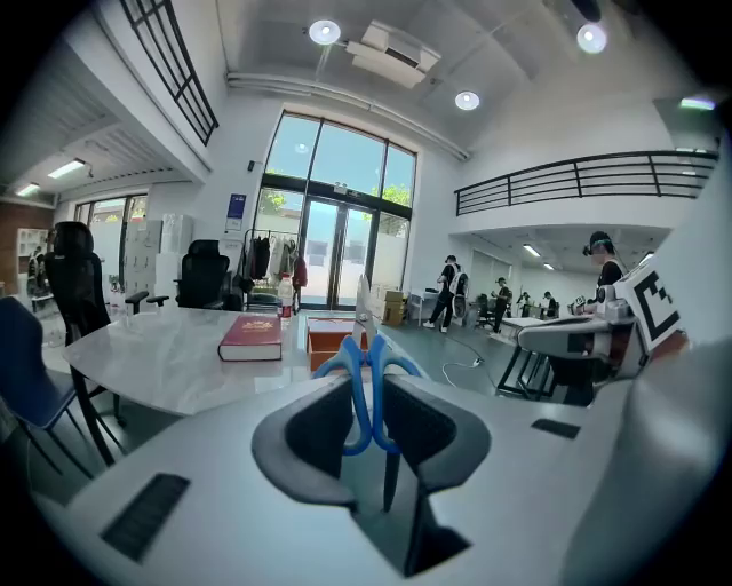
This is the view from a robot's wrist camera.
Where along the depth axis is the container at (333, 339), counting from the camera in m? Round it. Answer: 0.6 m
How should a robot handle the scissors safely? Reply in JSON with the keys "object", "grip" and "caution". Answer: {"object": "scissors", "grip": "hold firmly with the blades closed", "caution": "keep the blades pointed away from people"}
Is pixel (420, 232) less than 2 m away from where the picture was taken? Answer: no
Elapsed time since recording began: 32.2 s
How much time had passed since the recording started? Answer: 32.2 seconds had passed since the recording began.
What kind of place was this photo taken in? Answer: A large indoor workspace or lab
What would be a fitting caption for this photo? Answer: A gripper holds a pair of blue-handled scissors in a bright, high-ceilinged workspace.
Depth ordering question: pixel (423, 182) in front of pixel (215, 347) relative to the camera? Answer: no
